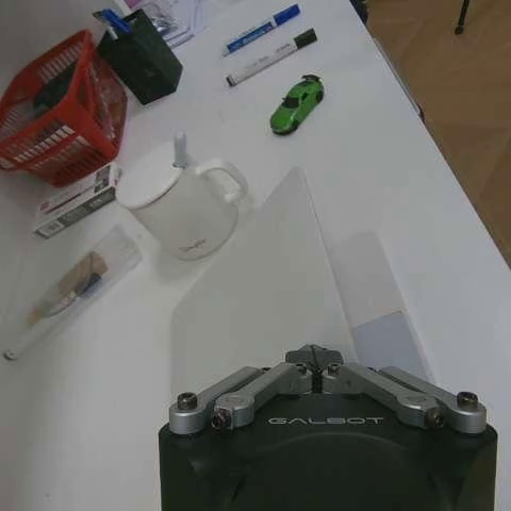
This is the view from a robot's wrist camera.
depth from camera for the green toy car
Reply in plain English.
I'd say 0.492 m.
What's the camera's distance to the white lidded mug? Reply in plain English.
0.399 m or so.
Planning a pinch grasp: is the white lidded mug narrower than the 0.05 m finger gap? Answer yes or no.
no
